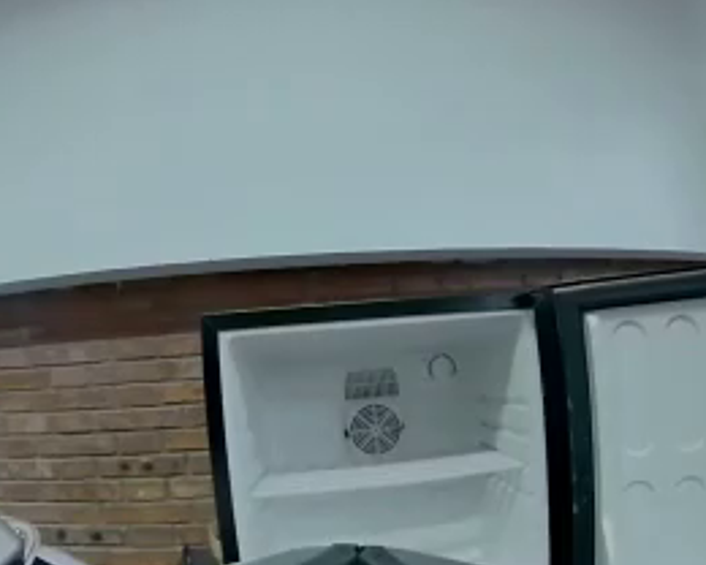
<question>Give me the range from the camera to the fridge seen at (373, 435).</question>
<answer>~645 millimeters.</answer>
<question>Distance of point (297, 340) from the lens?</question>
<answer>~522 millimeters.</answer>
<question>Would point (384, 259) be more than 600 millimeters from the camera in this shot? True or false?</question>
<answer>True.</answer>
